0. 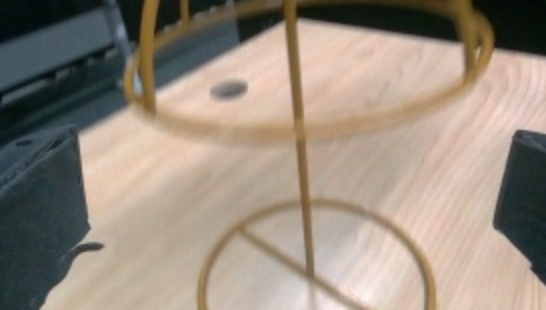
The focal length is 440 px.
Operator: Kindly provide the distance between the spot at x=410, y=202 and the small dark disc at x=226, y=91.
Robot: about 11.3 inches
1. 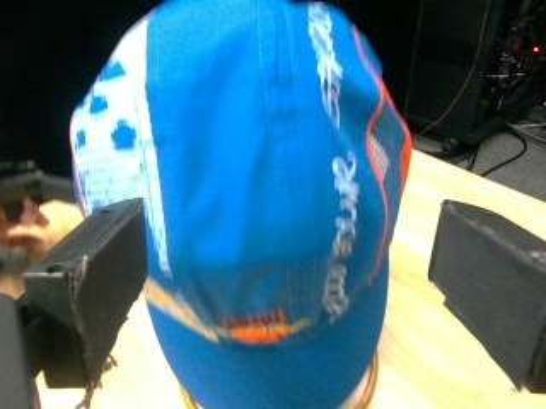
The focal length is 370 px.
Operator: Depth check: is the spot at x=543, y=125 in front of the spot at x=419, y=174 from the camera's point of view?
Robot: no
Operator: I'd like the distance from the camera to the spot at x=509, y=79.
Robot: about 62.9 inches
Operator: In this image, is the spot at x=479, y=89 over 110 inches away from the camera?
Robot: no
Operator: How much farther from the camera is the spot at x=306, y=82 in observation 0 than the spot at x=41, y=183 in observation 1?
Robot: 7.8 inches
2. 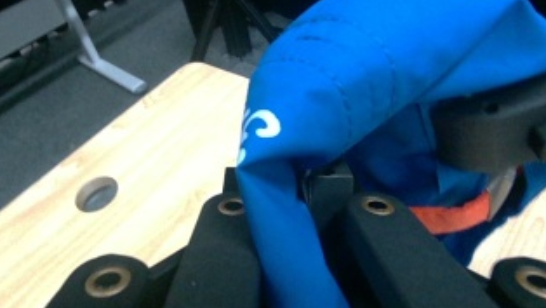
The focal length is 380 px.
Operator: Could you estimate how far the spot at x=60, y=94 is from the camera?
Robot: about 63.7 inches
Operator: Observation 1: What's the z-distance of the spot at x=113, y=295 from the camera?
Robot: about 3.0 inches
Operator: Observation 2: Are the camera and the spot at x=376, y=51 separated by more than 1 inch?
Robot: yes
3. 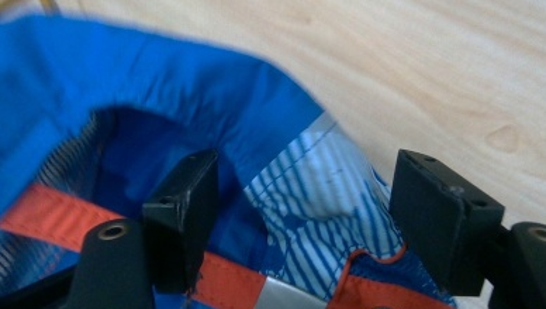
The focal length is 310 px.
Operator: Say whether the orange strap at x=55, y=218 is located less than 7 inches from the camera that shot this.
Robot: yes
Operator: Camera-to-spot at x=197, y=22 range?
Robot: about 6.4 inches
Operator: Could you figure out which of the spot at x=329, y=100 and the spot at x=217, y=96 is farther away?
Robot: the spot at x=329, y=100
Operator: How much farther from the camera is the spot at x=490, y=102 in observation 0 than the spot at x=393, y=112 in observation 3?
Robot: 13.3 inches
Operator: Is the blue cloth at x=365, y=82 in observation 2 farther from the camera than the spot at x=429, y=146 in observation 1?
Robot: no
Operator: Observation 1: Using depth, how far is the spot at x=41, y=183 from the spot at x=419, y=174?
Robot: about 17.2 inches
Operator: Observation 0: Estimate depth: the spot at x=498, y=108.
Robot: about 18.2 inches
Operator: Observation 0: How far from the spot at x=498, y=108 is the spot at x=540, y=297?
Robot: about 9.2 inches
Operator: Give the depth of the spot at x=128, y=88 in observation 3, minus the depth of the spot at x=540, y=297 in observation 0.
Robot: -8.1 inches
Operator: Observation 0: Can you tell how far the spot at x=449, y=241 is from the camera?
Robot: about 12.9 inches
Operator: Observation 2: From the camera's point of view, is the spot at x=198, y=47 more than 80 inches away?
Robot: no
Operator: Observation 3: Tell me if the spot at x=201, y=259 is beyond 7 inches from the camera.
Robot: no
